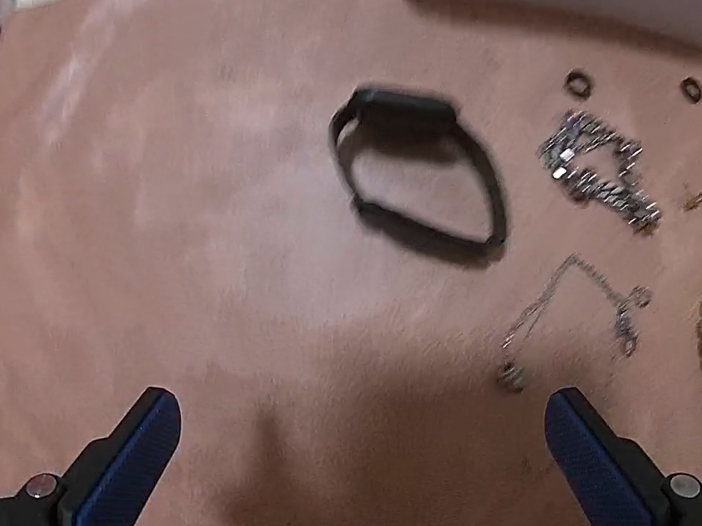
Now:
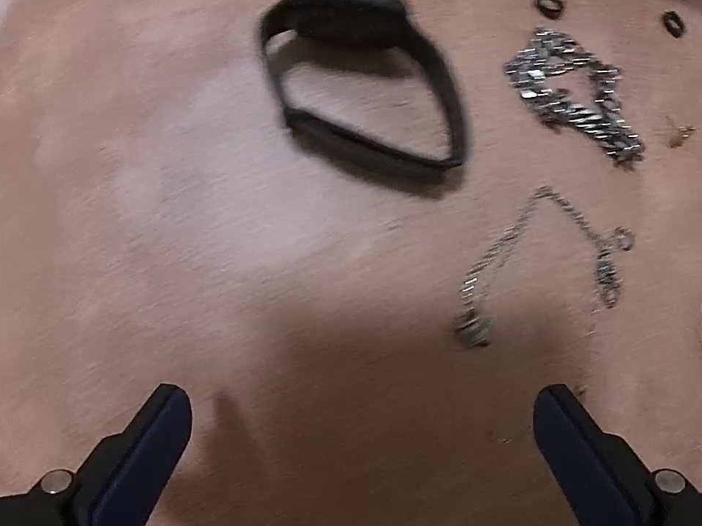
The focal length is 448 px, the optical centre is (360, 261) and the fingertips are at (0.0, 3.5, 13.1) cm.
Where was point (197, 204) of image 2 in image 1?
[279, 271]
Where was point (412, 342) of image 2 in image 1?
[459, 388]
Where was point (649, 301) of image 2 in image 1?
[663, 350]
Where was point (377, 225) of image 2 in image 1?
[431, 292]
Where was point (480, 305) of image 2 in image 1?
[517, 357]
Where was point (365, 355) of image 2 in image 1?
[419, 399]
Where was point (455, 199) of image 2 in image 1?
[497, 269]
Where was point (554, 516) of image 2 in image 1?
out of view
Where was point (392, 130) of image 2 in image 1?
[443, 212]
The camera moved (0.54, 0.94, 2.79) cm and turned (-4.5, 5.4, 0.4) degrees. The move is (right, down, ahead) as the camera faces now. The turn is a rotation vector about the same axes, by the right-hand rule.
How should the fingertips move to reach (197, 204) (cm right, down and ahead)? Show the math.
Match in image 1: (279, 271)
Lens distortion: too large to triangulate
Estimated depth ≈ 13.6 cm
Right of the camera ≈ -5.2 cm
Down from the camera ≈ -1.8 cm
Offset = (right, down, depth) - fingertips = (-5.2, -1.8, 13.6) - (0.0, 3.5, 13.1) = (-5.2, -5.3, 0.5) cm
Is that point where the fingertips would close? no
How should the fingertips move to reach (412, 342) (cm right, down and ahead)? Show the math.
Match in image 1: (459, 388)
Lens distortion: small
With the camera's turn undone = (459, 388) rotated by (4.5, -5.4, -0.4) degrees = (415, 348)
Disparity in y = 348 - 342 = 6 px, too small to triangulate
Estimated depth ≈ 13.8 cm
Right of the camera = (x - centre x) × depth / focal length = (412 - 360) × 13.8 / 448 = 1.6 cm
Down from the camera = (y - centre y) × depth / focal length = (342 - 261) × 13.8 / 448 = 2.5 cm
Offset = (right, down, depth) - fingertips = (1.6, 2.5, 13.8) - (0.0, 3.5, 13.1) = (1.6, -1.0, 0.7) cm
Is that point where the fingertips would close? maybe
